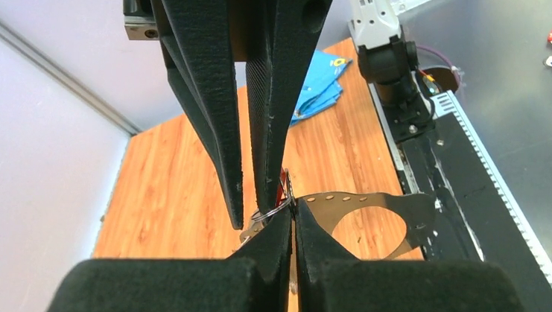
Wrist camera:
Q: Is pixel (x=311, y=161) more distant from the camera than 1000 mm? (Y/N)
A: N
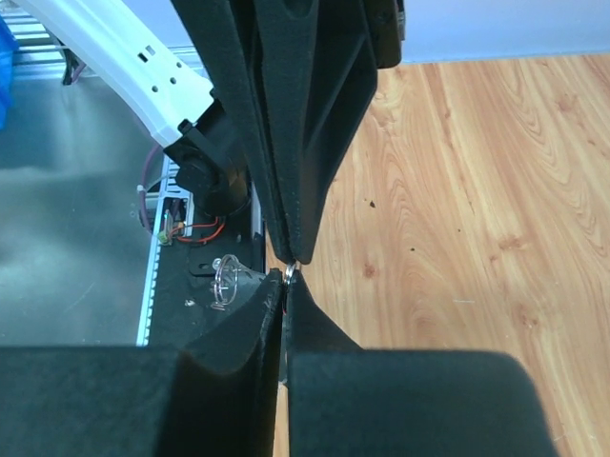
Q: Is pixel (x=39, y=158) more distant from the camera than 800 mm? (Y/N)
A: N
